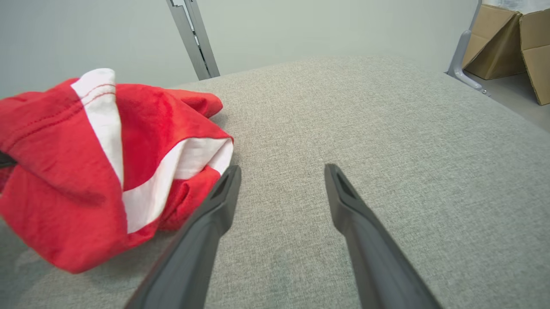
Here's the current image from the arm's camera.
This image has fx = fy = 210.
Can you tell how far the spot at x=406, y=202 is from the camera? 155 mm
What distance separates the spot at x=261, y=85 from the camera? 311 mm
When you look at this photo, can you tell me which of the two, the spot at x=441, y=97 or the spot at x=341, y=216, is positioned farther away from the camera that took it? the spot at x=441, y=97
